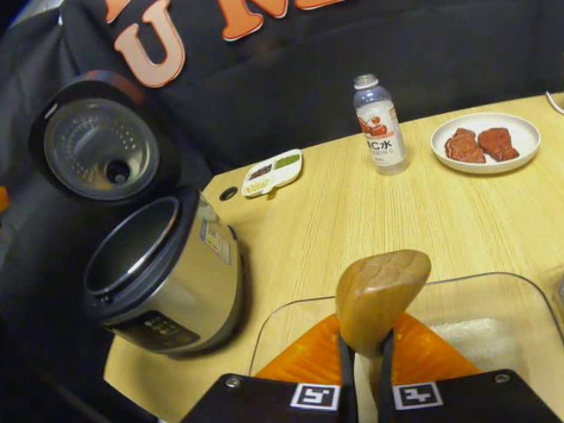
Query: In this picture, how far from the camera is pixel [193, 201]?
[1] 158.1 cm
[2] 36.8 cm
[3] 76.3 cm
[4] 17.8 cm
Result: 2
Query: In this picture, how far from the camera is pixel [169, 309]?
[1] 17.7 cm
[2] 41.6 cm
[3] 11.5 cm
[4] 27.1 cm
Result: 4
Query: In this picture, how far from the camera is pixel [497, 53]?
[1] 132.0 cm
[2] 59.3 cm
[3] 88.5 cm
[4] 39.7 cm
Result: 4
Query: In this picture, how far from the camera is pixel [214, 146]?
[1] 174.5 cm
[2] 91.1 cm
Result: 2
Query: In this picture, how far from the camera is pixel [327, 115]?
[1] 126.4 cm
[2] 70.3 cm
[3] 39.1 cm
[4] 21.7 cm
Result: 2
Query: In this picture, how far from the camera is pixel [482, 252]?
[1] 13.7 cm
[2] 25.3 cm
Result: 2
Query: Pixel [378, 97] — depth?
[1] 7.4 cm
[2] 12.7 cm
[3] 21.9 cm
[4] 37.8 cm
Result: 4
Query: Tell me the distance between pixel [497, 53] and pixel [327, 115].
[1] 27.5 cm
[2] 87.4 cm
[3] 155.8 cm
[4] 49.0 cm
Result: 4
